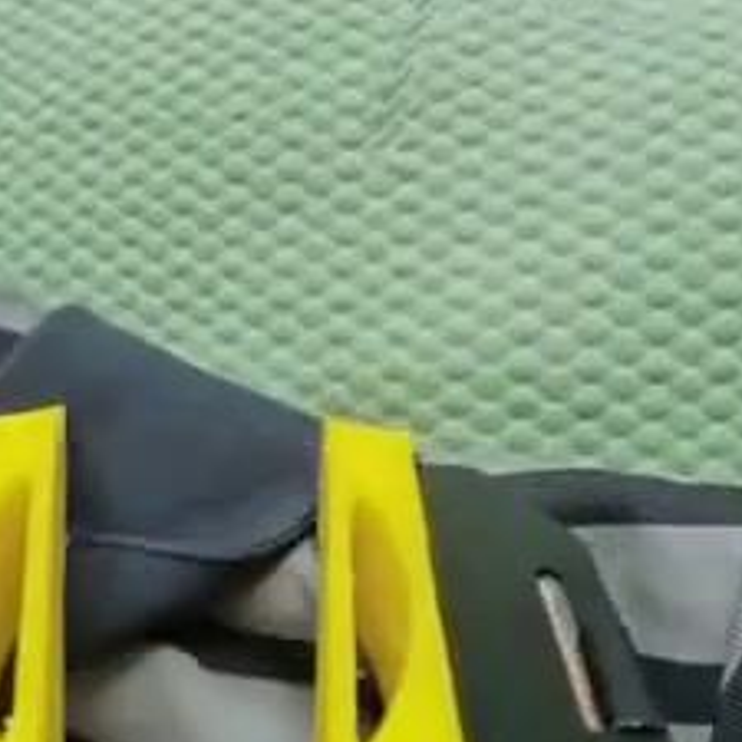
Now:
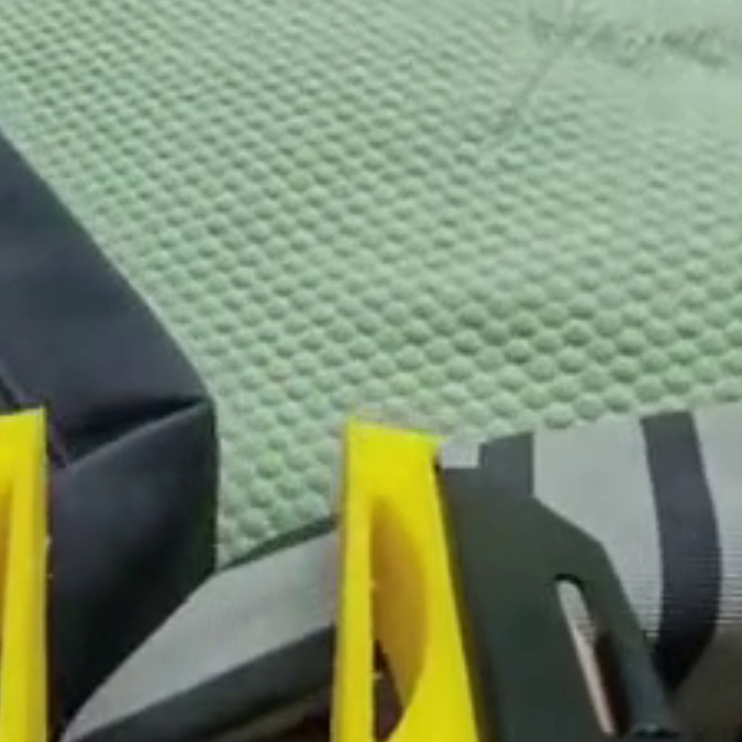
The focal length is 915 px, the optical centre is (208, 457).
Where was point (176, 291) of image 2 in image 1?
hidden
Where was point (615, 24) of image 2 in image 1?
out of view
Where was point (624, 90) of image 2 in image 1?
[536, 17]
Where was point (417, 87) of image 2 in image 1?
[270, 77]
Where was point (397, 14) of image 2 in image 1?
out of view
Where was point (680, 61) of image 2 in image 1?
out of view
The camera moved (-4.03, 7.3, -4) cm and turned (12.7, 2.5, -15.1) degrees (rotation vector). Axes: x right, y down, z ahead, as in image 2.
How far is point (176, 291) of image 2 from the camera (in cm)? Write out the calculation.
In image 1: hidden, so can't triangulate
Depth ≈ 24.8 cm
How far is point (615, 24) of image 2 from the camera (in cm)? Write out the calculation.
In image 1: out of view, so can't triangulate
Depth ≈ 25.0 cm
